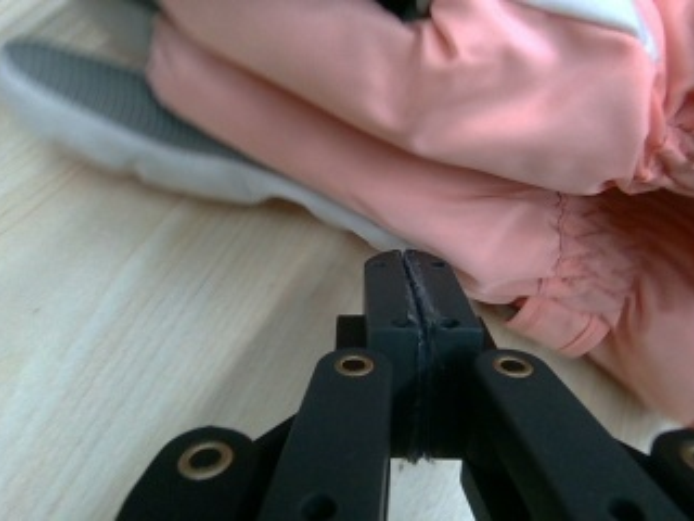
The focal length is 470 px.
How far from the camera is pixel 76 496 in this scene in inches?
4.14

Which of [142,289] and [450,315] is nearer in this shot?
[450,315]

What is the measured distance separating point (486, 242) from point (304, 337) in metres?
0.053

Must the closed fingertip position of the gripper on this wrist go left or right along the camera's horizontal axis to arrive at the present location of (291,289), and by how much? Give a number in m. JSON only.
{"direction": "left", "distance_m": 0.028}

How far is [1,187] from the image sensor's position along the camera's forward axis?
0.423 feet

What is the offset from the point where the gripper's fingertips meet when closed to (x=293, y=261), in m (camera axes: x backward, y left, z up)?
(-0.021, 0.028, 0.007)

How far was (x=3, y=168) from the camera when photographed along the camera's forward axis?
0.430ft

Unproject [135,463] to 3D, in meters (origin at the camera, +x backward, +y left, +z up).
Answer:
(-0.109, 0.048, -0.047)

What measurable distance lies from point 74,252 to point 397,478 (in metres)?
0.100

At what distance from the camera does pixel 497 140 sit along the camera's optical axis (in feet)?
0.343

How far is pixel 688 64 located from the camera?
3.84 inches

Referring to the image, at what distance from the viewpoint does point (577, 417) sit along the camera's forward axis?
0.195 ft

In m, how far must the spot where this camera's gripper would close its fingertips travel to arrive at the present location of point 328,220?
0.034

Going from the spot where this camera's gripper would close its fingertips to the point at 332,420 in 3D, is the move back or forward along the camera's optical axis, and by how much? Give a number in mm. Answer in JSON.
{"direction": "back", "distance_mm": 52}

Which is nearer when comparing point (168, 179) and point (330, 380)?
point (330, 380)

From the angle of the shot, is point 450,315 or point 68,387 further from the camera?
point 68,387

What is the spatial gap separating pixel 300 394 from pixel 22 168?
0.323ft

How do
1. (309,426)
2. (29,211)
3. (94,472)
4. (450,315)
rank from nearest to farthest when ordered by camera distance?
(309,426) < (450,315) < (94,472) < (29,211)

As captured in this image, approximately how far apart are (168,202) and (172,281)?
0.078 feet

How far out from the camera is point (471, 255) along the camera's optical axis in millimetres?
108

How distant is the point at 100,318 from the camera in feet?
0.394

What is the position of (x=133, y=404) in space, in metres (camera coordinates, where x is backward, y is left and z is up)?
(-0.114, 0.051, -0.034)

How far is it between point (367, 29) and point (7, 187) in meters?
0.104

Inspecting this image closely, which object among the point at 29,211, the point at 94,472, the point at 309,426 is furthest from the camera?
the point at 29,211

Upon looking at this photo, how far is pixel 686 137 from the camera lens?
0.332ft

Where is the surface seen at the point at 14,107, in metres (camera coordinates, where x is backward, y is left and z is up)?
(-0.135, 0.093, 0.043)

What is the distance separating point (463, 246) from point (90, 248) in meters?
0.096
